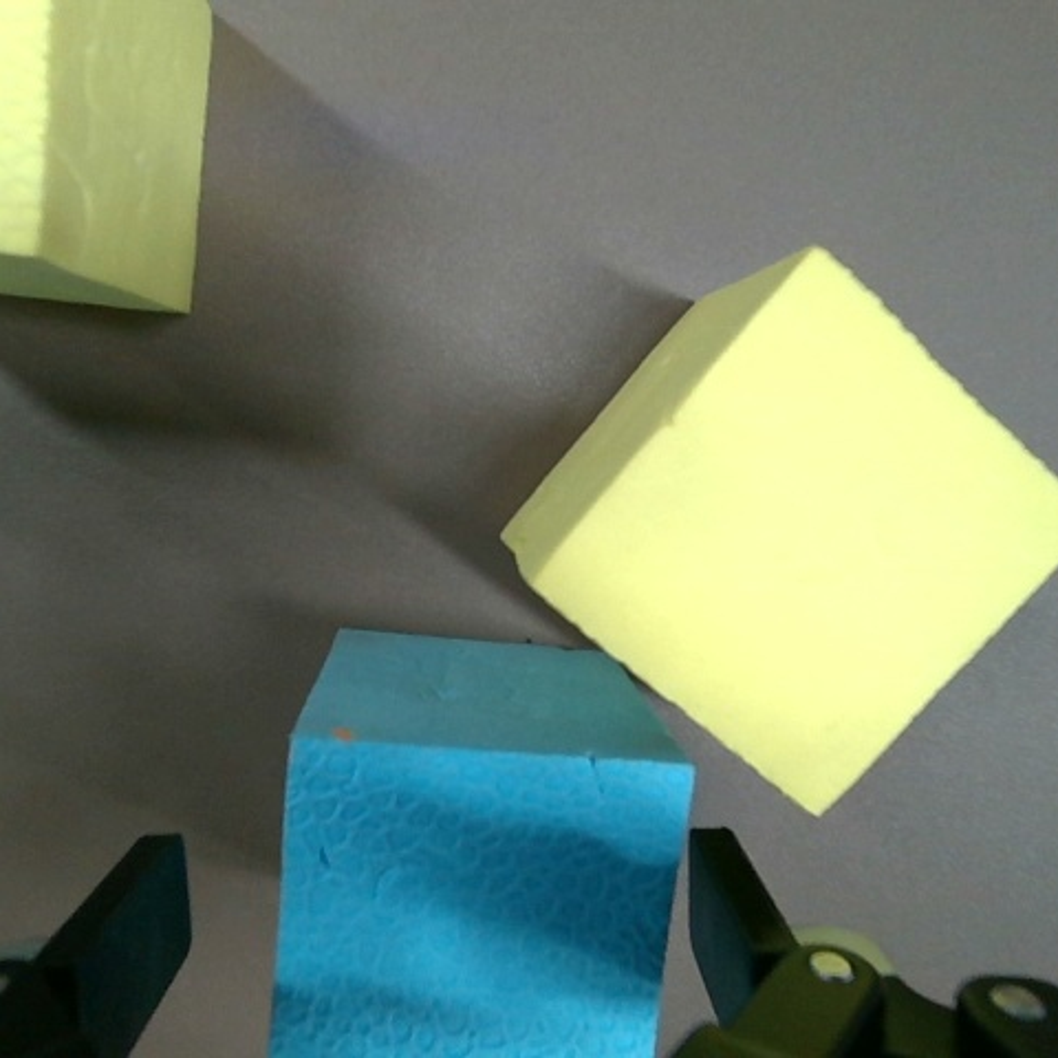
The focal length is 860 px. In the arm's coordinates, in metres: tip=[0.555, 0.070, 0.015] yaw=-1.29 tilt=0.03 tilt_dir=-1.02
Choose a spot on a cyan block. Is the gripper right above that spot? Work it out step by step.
Cyan block: pixel (481, 871)
Spot straight below the gripper: (440, 843)
Offset right in the image ≈ 0.007 m
Offset up in the image ≈ 0.017 m (measured in the arm's xy plane; from this camera angle, the point appears below the landing spot)
Image right, in the arm's axes = (cos(yaw), sin(yaw)) = (cos(-1.29), sin(-1.29)) = (0.277, -0.961)
Image up, in the arm's axes = (-sin(yaw), cos(yaw)) = (0.961, 0.277)
Move = offset right × image right + offset up × image up = 0.007 × (0.277, -0.961) + 0.017 × (0.961, 0.277) = (0.018, -0.002) m
New position = tip + move = (0.555, 0.070) + (0.018, -0.002) = (0.573, 0.068) m
Length of the move = √(0.018² + (-0.002)²) = 0.018 m
Lined up (within 0.02 m)? 0.018 < 0.02, so yes
